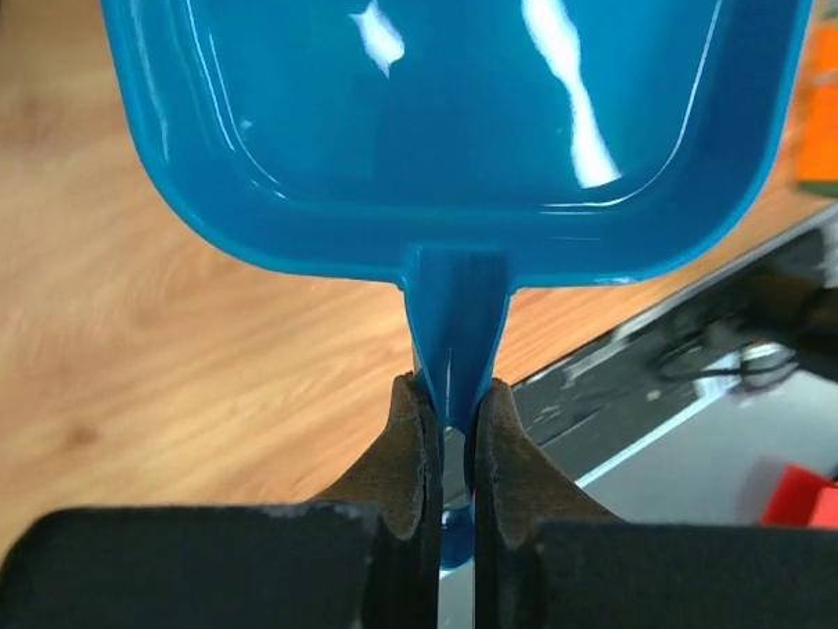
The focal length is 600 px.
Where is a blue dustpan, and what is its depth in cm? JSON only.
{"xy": [466, 142], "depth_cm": 12.6}
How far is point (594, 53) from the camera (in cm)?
11.9
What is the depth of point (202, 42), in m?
0.117
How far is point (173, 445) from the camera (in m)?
0.364
